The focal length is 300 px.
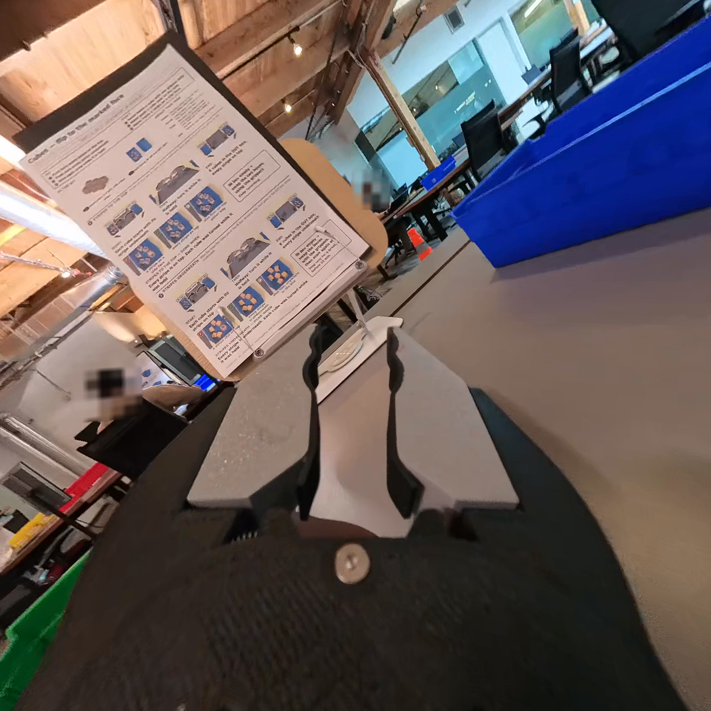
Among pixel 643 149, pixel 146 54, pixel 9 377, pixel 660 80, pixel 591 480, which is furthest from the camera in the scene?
pixel 9 377

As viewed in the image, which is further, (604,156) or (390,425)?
(604,156)

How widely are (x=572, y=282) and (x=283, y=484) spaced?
0.329 m

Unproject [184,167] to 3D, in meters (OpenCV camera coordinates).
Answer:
(-0.249, -0.274, 0.436)

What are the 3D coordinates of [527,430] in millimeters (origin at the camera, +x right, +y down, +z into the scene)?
(114, 49, 197)

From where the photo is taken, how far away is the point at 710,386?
0.487 feet

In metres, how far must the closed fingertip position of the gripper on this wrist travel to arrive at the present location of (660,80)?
0.485

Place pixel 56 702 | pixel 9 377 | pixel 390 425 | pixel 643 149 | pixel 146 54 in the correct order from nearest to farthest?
pixel 56 702
pixel 390 425
pixel 643 149
pixel 146 54
pixel 9 377

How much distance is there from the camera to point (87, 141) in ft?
1.429

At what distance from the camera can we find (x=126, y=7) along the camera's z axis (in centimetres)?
251.6

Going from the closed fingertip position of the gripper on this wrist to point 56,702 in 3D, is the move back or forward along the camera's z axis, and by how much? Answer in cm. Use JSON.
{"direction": "back", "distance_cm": 11.4}

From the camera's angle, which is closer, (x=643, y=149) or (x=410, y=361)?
(x=410, y=361)

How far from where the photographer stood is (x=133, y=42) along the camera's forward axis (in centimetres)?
278.9

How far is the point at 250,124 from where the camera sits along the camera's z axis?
0.444 metres

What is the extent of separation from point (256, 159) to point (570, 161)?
0.399 m

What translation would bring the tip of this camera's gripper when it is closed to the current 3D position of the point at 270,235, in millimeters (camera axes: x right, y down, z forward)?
(-125, -162, 287)

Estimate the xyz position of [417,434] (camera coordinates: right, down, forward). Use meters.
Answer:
(0.016, 0.021, 0.078)

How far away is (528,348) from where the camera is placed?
25.6 centimetres

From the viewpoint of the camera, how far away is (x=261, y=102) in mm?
4592

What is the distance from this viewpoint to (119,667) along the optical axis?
0.129 feet

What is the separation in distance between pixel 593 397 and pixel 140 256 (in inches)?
21.17

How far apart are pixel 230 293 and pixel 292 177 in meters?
0.197

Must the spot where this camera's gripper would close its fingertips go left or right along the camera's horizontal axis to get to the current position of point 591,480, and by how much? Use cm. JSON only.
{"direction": "right", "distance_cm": 12.0}

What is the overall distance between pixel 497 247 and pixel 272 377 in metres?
0.396

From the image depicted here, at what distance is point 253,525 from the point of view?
6.5 cm

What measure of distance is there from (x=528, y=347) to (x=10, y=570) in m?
3.178

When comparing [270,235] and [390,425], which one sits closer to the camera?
[390,425]
